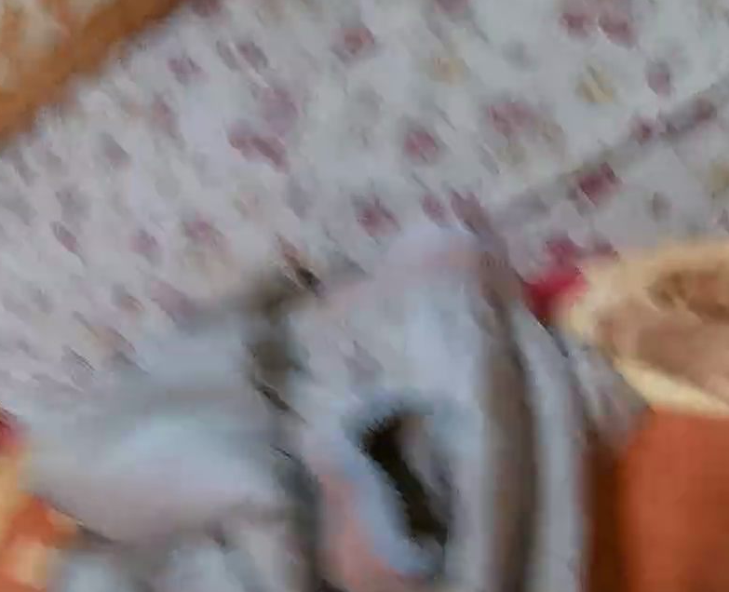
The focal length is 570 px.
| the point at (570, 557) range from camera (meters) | 0.149 |
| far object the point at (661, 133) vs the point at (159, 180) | point at (159, 180) |
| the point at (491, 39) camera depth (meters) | 0.370 |
